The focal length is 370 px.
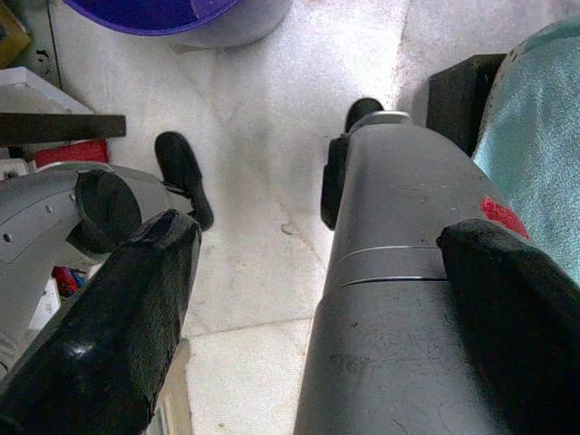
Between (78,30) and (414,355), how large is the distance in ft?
2.380

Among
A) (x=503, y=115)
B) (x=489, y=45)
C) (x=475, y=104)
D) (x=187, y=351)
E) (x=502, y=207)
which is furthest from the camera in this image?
(x=187, y=351)

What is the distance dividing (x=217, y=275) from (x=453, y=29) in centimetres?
56.5

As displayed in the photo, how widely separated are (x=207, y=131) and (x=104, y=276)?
0.590m

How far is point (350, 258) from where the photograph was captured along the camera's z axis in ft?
0.425

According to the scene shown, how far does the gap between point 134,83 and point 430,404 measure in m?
0.666

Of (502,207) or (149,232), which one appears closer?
(149,232)

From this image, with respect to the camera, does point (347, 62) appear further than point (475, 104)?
Yes

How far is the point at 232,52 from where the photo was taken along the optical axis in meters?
0.588

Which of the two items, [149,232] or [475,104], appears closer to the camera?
[149,232]

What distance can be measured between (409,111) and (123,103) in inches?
18.73

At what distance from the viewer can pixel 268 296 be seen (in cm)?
69.8

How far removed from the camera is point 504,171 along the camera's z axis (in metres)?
0.303

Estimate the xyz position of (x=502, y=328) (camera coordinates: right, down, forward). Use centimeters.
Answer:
(4.2, 2.2, 7.2)

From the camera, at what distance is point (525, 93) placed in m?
0.289

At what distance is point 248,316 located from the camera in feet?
2.345

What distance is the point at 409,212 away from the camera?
0.139 meters

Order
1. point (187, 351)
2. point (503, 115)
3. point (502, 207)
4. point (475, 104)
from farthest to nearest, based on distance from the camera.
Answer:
1. point (187, 351)
2. point (475, 104)
3. point (503, 115)
4. point (502, 207)

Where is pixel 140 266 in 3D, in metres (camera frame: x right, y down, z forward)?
(-0.028, 0.010, 0.069)

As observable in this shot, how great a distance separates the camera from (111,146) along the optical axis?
653 mm

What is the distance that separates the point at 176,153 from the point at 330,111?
0.263m

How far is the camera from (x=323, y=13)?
0.562 m

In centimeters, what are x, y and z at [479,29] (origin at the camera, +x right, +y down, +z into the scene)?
(28.2, -27.3, 54.4)
